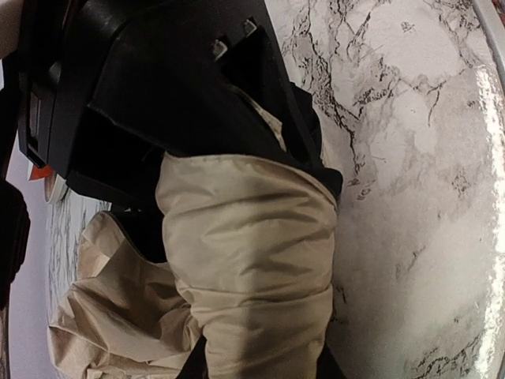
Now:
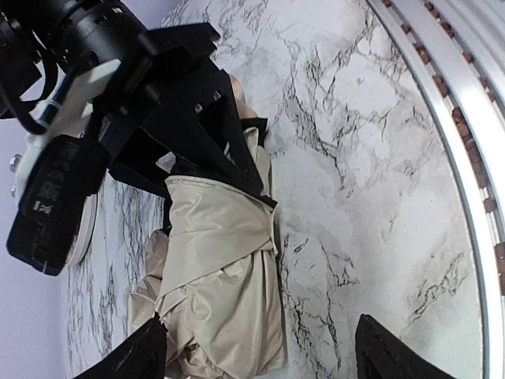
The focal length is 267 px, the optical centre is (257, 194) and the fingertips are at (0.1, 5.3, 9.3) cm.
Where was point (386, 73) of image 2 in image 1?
[447, 25]
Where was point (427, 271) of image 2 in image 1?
[442, 337]
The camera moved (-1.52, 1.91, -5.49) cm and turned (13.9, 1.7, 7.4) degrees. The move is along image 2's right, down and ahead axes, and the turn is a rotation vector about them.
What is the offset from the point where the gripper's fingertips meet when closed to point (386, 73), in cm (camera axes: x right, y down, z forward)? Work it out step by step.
Same point in image 1: (447, 25)
Lens distortion: too large to triangulate
Depth ≈ 15.5 cm
Right of the camera ≈ 8.8 cm
Down from the camera ≈ -8.3 cm
Offset = (right, down, depth) − fingertips = (8.8, -8.3, 15.5) − (0.1, 5.3, 9.3) = (8.7, -13.6, 6.2) cm
Between the fingers? no
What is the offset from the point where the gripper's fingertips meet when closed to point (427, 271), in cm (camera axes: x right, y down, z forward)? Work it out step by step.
Same point in image 1: (442, 337)
Lens distortion: too large to triangulate
Depth ≈ 11.4 cm
Right of the camera ≈ 8.7 cm
Down from the camera ≈ 3.9 cm
Offset = (right, down, depth) − fingertips = (8.7, 3.9, 11.4) − (0.1, 5.3, 9.3) = (8.6, -1.4, 2.1) cm
Between the fingers? no
